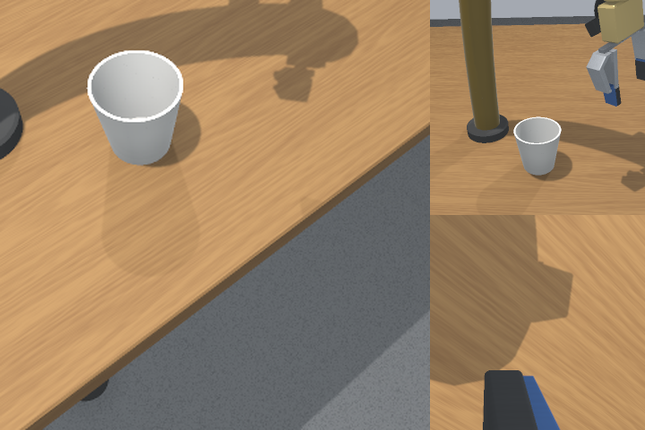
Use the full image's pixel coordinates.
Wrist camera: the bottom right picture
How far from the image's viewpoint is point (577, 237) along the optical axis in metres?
0.267

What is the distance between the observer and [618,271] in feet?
0.946

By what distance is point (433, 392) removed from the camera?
0.283m

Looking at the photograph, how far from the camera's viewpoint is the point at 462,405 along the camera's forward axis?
296 millimetres

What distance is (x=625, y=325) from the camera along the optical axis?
311 millimetres

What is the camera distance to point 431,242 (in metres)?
0.237

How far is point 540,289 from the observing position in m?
0.275
